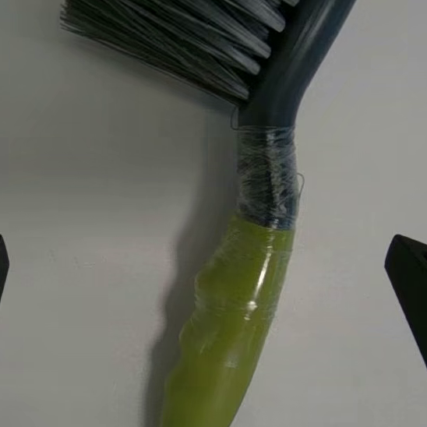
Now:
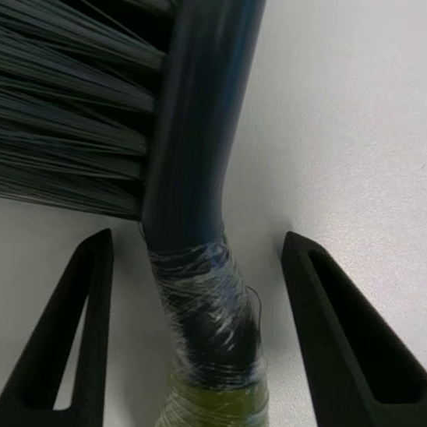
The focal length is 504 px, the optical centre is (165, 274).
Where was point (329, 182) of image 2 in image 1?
[344, 126]
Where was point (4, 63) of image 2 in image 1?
out of view
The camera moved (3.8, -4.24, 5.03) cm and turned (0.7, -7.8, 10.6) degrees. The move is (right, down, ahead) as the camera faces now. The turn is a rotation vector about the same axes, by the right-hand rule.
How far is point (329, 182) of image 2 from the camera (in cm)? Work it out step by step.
Match in image 1: (344, 126)
Lens distortion: small
Without the rotation = (344, 126) rotated by (-0.7, 7.8, -10.6) degrees = (392, 86)
Shift in y = 86 - 182 = -96 px
Pixels from centre = 86 - 274 = -188 px
Depth = (focal length × move down - pixels from centre × move ahead) / shift = (504 × (-4.24) - (-188) × 5.03) / (-96) = (-2136.96 - (-945.64)) / (-96) = -1191.32 / (-96) = 12.4 cm
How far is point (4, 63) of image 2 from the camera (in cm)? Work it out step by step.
Match in image 1: out of view, so can't triangulate
Estimated depth ≈ 8.9 cm
